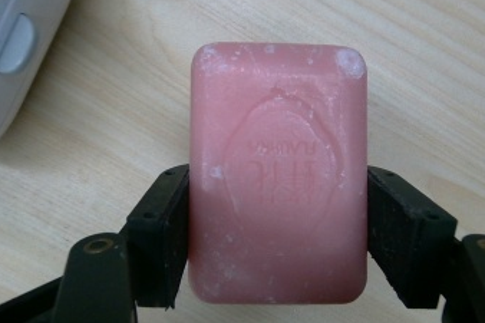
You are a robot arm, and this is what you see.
Question: From this photo, how wide is the pink soap bar located at (277, 244)?
Answer: I'd estimate 0.05m.

Question: Roughly how long would you say the pink soap bar located at (277, 244) is?
Answer: Looks like 0.07m.

Question: For this image, determine the depth of the pink soap bar located at (277, 244).
Answer: Around 0.08m.

